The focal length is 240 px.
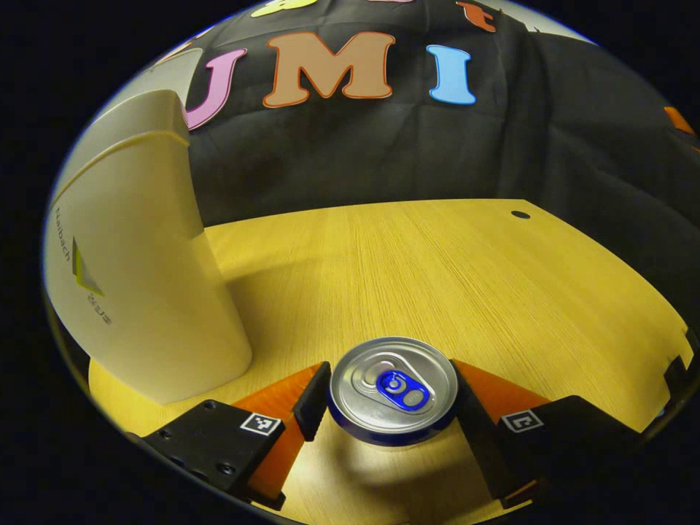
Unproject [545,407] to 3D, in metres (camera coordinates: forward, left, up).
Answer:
(0.051, -0.079, -0.072)

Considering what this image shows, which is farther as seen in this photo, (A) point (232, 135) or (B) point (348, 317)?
(A) point (232, 135)

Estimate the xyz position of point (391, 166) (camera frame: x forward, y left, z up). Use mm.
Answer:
(565, -102, 294)

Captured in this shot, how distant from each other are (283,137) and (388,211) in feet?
1.127

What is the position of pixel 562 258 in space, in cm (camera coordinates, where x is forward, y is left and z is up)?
(27.3, -36.4, 0.9)

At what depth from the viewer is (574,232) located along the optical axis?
1.131 ft

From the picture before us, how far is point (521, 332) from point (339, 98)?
2.097ft

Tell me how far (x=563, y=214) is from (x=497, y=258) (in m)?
0.456

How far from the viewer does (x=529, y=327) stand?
0.185 m

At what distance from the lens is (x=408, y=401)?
0.093m

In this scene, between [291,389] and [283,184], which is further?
[283,184]

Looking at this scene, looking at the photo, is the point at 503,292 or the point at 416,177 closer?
the point at 503,292

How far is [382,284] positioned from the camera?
28.5 cm

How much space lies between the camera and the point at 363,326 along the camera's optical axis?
0.757 ft

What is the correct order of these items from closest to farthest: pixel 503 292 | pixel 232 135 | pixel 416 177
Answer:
pixel 503 292
pixel 232 135
pixel 416 177

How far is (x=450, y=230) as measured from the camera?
38.7cm

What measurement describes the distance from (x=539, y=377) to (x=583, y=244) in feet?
1.318

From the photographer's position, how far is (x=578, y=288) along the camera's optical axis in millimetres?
209

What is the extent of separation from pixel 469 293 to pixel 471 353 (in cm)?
9.4

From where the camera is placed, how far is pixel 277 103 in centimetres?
41.5

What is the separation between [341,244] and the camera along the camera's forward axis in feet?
1.253

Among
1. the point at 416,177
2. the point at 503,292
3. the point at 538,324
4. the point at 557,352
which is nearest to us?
the point at 557,352

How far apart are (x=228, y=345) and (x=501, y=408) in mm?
210
